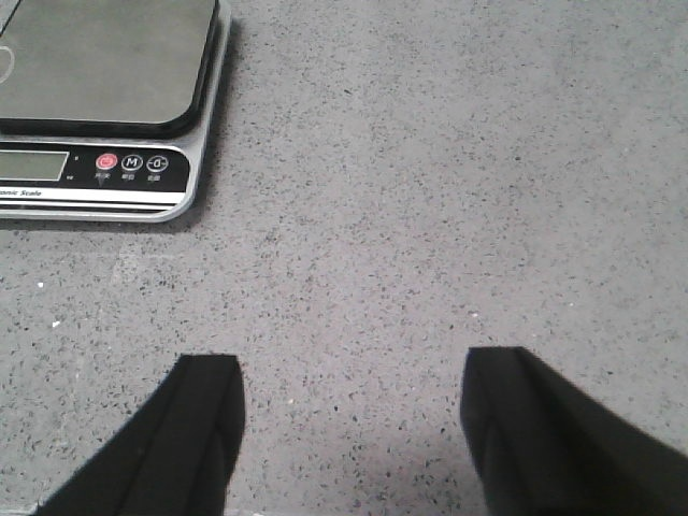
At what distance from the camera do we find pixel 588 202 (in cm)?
33.0

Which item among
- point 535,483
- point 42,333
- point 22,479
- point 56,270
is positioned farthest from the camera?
point 56,270

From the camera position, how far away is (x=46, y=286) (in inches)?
11.39

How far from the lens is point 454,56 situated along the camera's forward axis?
15.88 inches

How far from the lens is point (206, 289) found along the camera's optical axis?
0.954ft

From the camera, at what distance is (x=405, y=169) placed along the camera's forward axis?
34.2 centimetres

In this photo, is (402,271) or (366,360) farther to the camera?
(402,271)

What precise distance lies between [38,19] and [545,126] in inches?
13.73

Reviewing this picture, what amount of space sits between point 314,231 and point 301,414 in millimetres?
107

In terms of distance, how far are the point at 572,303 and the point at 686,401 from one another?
0.069 meters

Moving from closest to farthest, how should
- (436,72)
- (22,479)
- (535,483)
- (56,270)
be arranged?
(535,483) → (22,479) → (56,270) → (436,72)

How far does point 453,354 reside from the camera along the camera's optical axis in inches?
10.80

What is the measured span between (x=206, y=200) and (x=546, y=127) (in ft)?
0.763

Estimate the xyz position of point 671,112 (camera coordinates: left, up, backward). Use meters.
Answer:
(-0.233, 0.094, -0.375)

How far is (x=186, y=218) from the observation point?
0.315 meters

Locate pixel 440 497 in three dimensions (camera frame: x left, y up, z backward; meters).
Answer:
(-0.044, -0.112, -0.238)

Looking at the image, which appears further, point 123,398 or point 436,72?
point 436,72

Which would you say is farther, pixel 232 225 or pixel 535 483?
pixel 232 225

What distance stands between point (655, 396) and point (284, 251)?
0.206 m

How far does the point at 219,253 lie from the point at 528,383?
233mm

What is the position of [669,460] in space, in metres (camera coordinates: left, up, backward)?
(-0.043, -0.028, -0.070)

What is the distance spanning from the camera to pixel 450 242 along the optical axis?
1.022 feet

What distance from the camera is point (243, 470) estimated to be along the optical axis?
24.2 centimetres
